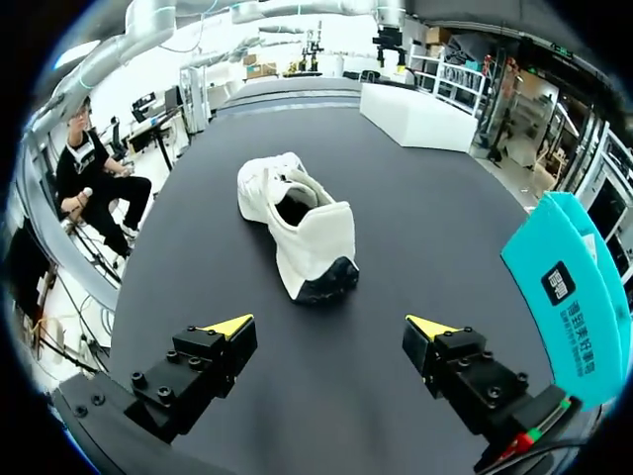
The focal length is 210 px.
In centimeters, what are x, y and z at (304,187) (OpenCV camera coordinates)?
(-3.0, -6.3, 22.8)

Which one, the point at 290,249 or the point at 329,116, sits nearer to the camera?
the point at 290,249

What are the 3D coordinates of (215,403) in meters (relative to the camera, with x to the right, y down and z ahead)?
(-0.126, 0.174, 0.150)

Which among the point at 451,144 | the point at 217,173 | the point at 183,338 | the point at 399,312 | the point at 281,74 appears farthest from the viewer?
the point at 281,74

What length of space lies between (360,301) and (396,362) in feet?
0.283

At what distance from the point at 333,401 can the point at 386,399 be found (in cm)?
5.5

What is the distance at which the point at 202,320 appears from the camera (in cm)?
21.2

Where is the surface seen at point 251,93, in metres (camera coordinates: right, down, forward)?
(-0.613, -1.169, 1.222)

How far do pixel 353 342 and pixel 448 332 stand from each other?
15.3cm

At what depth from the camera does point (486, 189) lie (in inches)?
17.29

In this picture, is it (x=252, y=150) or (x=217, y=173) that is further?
(x=252, y=150)

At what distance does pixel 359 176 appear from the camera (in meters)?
0.417

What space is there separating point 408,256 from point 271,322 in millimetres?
207

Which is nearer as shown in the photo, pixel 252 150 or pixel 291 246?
pixel 291 246

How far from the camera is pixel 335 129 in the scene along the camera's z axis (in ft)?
1.989

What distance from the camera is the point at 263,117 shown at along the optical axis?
0.719 m

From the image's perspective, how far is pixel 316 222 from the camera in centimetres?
16.8

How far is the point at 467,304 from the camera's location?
0.776 ft

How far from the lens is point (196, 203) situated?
0.355 meters

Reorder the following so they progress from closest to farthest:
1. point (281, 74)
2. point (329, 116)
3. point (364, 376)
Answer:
point (364, 376)
point (329, 116)
point (281, 74)

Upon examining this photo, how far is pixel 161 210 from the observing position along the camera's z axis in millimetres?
343

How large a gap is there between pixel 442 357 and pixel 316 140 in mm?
589

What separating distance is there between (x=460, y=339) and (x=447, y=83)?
15.554 feet
